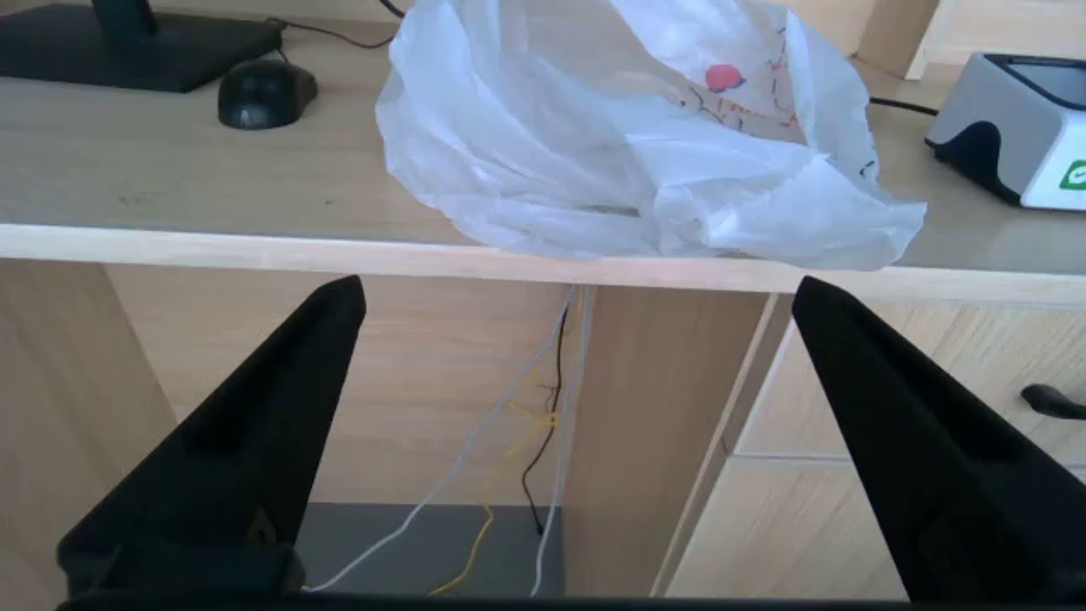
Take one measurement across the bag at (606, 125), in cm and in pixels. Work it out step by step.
Actual size ≈ 27.2 cm
Endpoints: (376, 115), (871, 138)
Size in the image = √((871 − 376)² + (138 − 115)²) = 496 px
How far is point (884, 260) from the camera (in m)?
0.209
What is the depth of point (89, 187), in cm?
29.1
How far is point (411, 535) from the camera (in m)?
1.075
